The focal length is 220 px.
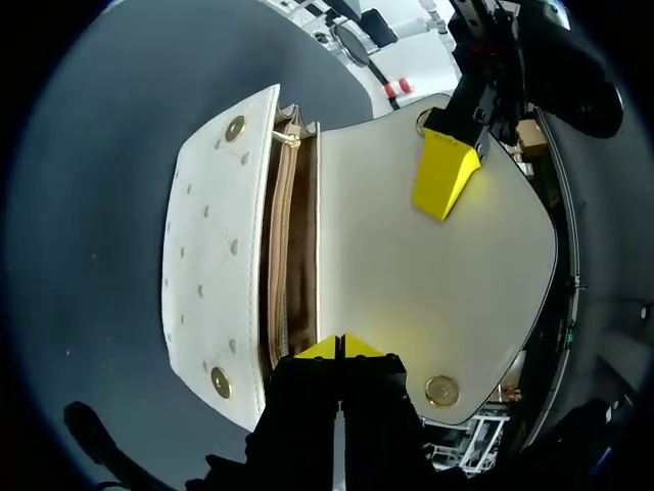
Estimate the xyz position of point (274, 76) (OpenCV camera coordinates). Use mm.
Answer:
(-104, -286, 250)

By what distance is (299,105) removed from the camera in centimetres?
30.0

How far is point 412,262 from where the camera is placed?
0.114 meters

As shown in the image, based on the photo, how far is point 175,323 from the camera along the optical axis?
0.447 ft

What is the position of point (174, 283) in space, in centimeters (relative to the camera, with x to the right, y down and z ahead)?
(-13.3, 2.5, 13.7)

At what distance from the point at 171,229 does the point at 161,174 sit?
65 mm

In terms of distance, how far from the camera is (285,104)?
27.5 cm

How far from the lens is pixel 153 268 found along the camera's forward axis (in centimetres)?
14.7

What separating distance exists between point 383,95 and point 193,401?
11.977ft

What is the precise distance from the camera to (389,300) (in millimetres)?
117

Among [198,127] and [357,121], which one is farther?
[357,121]

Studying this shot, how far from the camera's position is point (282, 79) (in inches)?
10.44

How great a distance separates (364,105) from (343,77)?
102 mm

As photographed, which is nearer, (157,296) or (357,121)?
(157,296)

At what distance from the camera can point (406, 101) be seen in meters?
2.676

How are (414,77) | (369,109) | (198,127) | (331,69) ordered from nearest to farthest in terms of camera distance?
1. (198,127)
2. (331,69)
3. (369,109)
4. (414,77)

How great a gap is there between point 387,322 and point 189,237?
146mm

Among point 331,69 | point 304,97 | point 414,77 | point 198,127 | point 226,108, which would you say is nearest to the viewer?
point 198,127

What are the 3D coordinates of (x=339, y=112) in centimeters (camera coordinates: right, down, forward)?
(0.3, -30.3, 39.3)

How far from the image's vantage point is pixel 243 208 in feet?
0.320

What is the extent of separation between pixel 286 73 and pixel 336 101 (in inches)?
5.70

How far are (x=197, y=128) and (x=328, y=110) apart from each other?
275 millimetres

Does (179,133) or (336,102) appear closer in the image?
(179,133)
